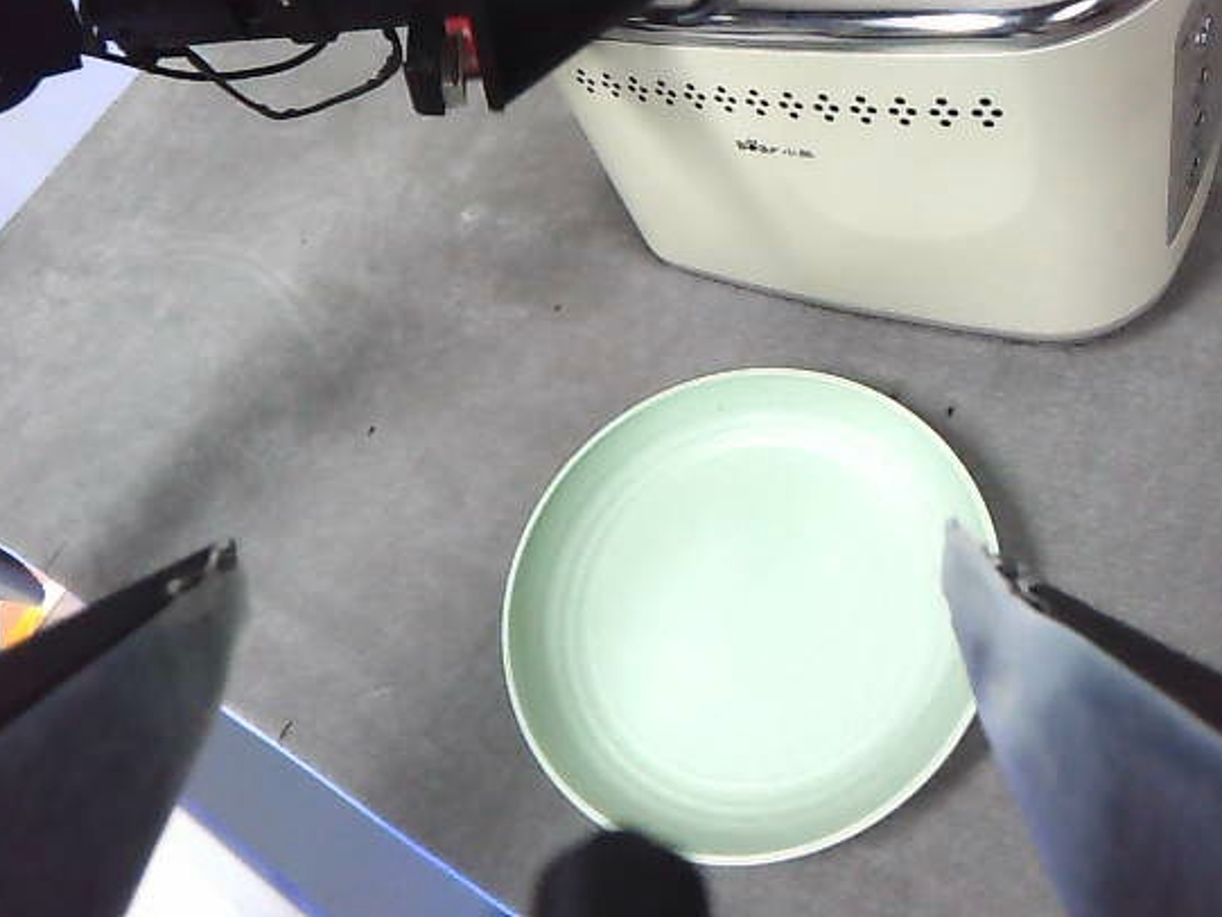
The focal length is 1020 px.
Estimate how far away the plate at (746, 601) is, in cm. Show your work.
Real span ~ 20.0 cm
Opposite edges: (711, 862), (774, 369)
Apparent span = sqrt((774 - 711)**2 + (862 - 369)**2) = 497 px
Depth = focal length * real span / apparent span = 1020 * 20.0 / 497 = 41.0 cm
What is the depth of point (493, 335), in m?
0.558
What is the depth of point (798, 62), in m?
0.339
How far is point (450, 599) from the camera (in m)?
0.477
